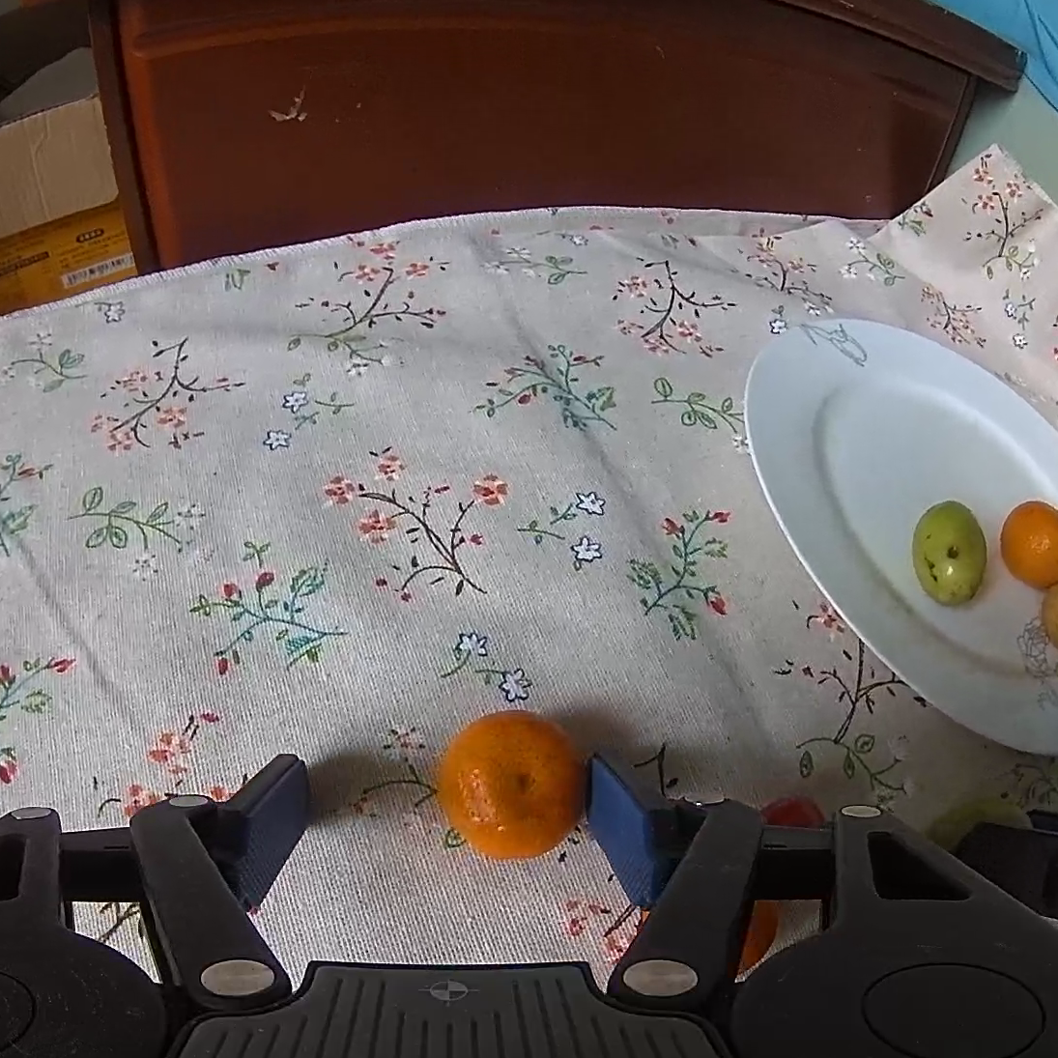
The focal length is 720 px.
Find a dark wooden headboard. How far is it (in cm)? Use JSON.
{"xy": [528, 101], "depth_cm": 25.5}
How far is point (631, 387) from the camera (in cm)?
25.2
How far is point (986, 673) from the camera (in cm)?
18.4
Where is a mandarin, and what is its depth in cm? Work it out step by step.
Position in the image: (513, 783)
Opposite edges: (459, 731), (565, 837)
Size in pixels = sqrt((565 - 459)**2 + (837 - 731)**2) = 150 px
True size ~ 3.3 cm
Distance from the camera = focal length * true size / size in pixels = 720 * 3.3 / 150 = 15.8 cm
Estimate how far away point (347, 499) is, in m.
0.217
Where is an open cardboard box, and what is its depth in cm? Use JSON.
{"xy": [15, 208], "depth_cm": 31.9}
